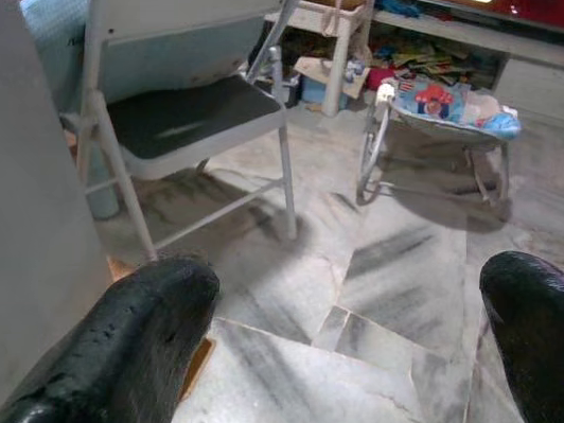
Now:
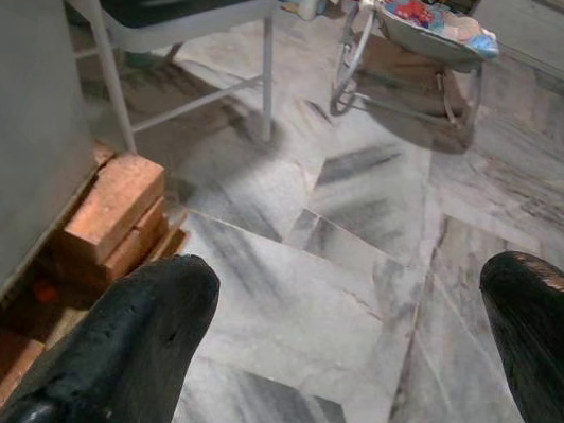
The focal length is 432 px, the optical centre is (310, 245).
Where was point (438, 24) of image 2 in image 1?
[458, 105]
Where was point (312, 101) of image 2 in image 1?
[338, 192]
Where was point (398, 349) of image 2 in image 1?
out of view
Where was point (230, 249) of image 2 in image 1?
[257, 357]
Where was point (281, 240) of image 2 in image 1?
[310, 342]
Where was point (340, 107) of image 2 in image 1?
[367, 196]
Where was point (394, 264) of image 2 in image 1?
[436, 359]
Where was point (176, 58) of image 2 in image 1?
[207, 168]
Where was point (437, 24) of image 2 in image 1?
[457, 105]
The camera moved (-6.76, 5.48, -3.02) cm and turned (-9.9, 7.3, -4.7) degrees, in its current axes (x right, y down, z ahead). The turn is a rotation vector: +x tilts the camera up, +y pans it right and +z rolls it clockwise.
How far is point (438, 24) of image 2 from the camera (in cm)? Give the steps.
Same point in image 1: (458, 105)
Lens distortion: small
Corrected for the turn = (458, 105) rotated by (9.9, -7.3, 4.7) degrees = (421, 35)
Disparity in x = 421 - 438 = -17 px
Pixels from centre = 421 - 310 = 111 px
Depth = (focal length * move right - pixels from centre * move ahead) / disparity = (432 * (-6.76) - 111 * (-3.02)) / (-17) = (-2920.32 - (-335.22)) / (-17) = -2585.1 / (-17) = 152.1 cm
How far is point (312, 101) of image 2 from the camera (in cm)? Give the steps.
Same point in image 1: (338, 192)
Lens distortion: small
Corrected for the turn = (338, 192) rotated by (9.9, -7.3, 4.7) degrees = (290, 114)
Disparity in x = 290 - 312 = -22 px
Pixels from centre = 290 - 310 = -20 px
Depth = (focal length * move right - pixels from centre * move ahead) / disparity = (432 * (-6.76) - (-20) * (-3.02)) / (-22) = (-2920.32 - 60.4) / (-22) = -2980.72 / (-22) = 135.5 cm
